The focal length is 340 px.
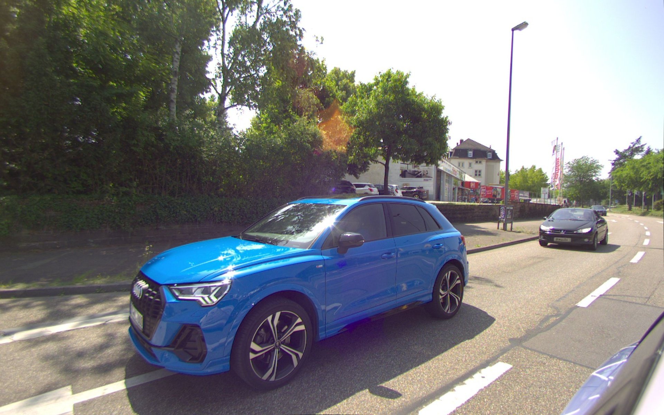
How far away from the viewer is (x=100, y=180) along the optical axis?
393 inches

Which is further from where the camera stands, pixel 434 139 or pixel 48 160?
pixel 434 139

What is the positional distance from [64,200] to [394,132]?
1574 cm

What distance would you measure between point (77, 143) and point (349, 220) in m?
9.23

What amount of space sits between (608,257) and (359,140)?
15430 millimetres

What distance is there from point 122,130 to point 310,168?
22.5 feet

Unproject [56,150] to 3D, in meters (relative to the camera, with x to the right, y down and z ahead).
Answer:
(-7.19, -1.36, 9.12)

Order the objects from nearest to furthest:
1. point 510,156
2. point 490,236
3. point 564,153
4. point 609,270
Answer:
point 609,270
point 490,236
point 510,156
point 564,153

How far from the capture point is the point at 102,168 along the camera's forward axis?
963 centimetres

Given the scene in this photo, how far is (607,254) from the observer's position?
33.3ft

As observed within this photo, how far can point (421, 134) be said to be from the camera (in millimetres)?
18447

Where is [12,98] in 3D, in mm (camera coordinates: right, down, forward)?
(-7353, -2361, 8008)

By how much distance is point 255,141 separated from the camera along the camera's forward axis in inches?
481

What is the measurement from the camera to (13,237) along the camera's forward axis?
8.30m

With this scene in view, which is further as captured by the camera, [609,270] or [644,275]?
[609,270]

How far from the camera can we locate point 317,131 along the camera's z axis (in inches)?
553

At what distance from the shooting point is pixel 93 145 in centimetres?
946

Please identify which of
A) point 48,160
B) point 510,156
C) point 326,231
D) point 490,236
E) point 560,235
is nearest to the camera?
point 326,231

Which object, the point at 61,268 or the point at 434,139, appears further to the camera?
the point at 434,139

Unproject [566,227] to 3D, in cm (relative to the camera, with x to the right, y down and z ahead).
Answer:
(811, 78, 1166)

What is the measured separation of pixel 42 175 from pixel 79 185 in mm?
937

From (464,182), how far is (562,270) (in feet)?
186

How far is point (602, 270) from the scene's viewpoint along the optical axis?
7791 mm
